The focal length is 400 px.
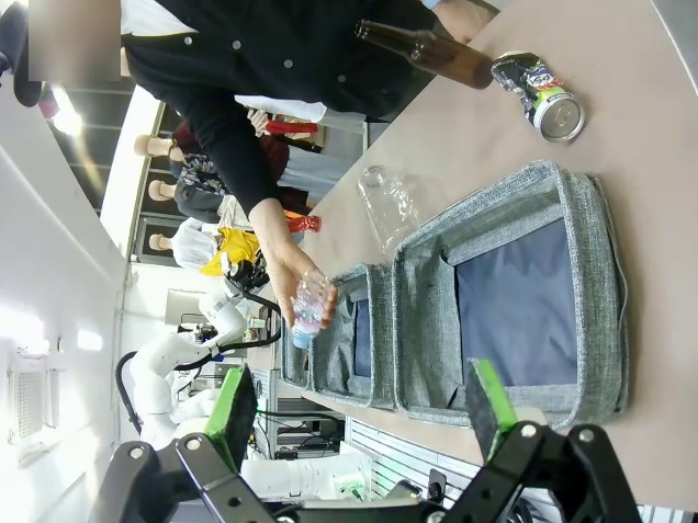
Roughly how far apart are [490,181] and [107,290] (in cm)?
480.6

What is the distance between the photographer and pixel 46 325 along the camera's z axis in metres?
2.539

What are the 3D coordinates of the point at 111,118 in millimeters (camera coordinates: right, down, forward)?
(-2822, -1708, 3923)

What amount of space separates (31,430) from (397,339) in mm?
3061

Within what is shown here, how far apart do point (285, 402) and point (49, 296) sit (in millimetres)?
2160

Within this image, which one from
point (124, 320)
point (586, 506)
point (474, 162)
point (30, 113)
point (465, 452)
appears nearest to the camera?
point (586, 506)

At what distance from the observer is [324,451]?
2.439 metres

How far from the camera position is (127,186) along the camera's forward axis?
4418 millimetres

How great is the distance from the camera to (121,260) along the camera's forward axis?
15.330ft

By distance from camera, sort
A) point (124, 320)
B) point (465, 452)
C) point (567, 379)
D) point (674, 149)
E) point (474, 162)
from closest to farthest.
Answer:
point (674, 149) → point (567, 379) → point (465, 452) → point (474, 162) → point (124, 320)

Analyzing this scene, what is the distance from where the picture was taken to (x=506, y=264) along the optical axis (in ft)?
1.414

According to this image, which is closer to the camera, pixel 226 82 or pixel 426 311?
pixel 426 311

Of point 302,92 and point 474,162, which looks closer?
point 474,162

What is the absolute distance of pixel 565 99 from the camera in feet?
1.046

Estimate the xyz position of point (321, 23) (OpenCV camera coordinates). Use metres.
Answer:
(-0.047, -0.401, 0.585)

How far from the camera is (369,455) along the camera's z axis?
1.005m

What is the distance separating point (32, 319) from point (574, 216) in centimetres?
330.2

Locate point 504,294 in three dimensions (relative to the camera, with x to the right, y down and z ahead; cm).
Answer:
(17.7, 3.7, 42.9)

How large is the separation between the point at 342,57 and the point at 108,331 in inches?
183.58

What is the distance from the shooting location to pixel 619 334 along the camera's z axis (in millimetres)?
256

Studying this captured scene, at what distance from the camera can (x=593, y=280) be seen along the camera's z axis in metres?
0.260

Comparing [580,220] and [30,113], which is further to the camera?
[30,113]

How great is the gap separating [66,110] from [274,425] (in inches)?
125.33
